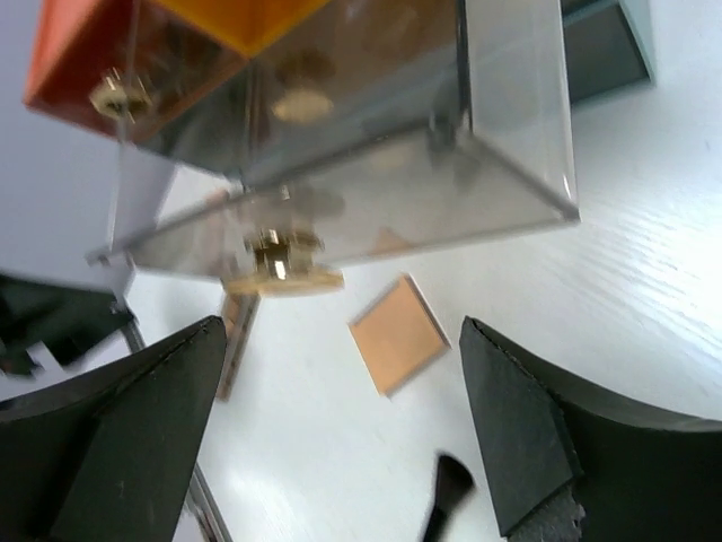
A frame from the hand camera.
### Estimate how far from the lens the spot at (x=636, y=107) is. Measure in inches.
10.1 inches

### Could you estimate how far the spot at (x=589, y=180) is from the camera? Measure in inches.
10.5 inches

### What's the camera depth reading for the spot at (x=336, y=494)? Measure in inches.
14.2 inches

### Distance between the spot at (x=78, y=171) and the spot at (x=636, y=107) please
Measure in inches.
27.7 inches

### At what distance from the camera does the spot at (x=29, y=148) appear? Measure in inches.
23.7 inches

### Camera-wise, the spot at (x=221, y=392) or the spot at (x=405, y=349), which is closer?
the spot at (x=405, y=349)

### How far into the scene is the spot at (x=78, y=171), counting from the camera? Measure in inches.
25.5 inches

